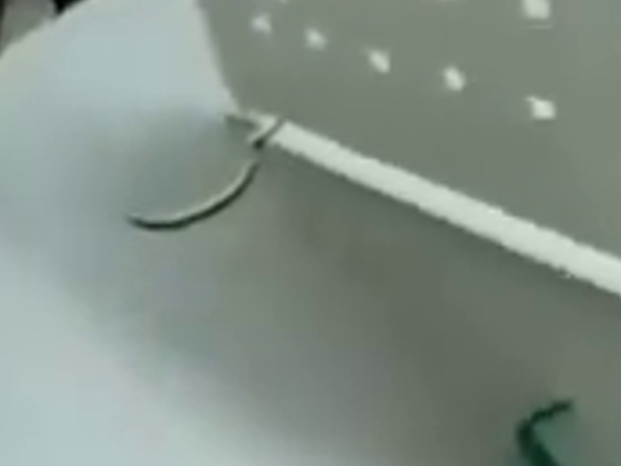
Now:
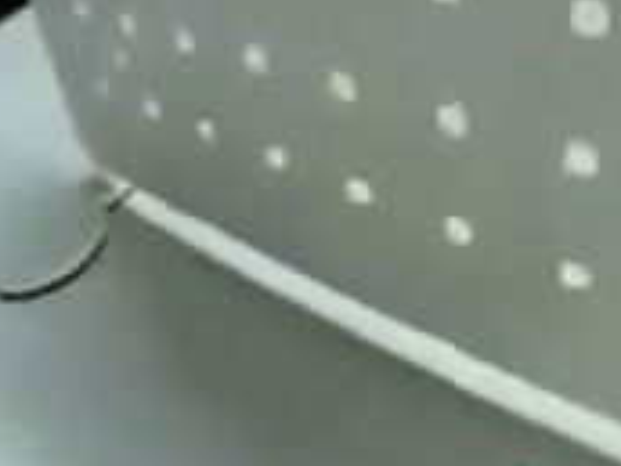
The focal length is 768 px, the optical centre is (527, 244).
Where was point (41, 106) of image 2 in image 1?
[179, 52]
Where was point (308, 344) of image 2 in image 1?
[467, 263]
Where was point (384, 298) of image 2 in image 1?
[547, 214]
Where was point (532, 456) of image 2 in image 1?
out of view
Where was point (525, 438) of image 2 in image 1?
out of view
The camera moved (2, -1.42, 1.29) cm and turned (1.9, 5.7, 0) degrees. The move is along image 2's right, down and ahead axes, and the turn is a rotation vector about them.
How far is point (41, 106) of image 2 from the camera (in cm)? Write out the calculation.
In image 1: (179, 52)
Lens distortion: too large to triangulate
Depth by eye: about 29.1 cm
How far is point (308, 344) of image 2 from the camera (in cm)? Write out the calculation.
In image 1: (467, 263)
Lens distortion: too large to triangulate
Depth by eye: about 19.3 cm
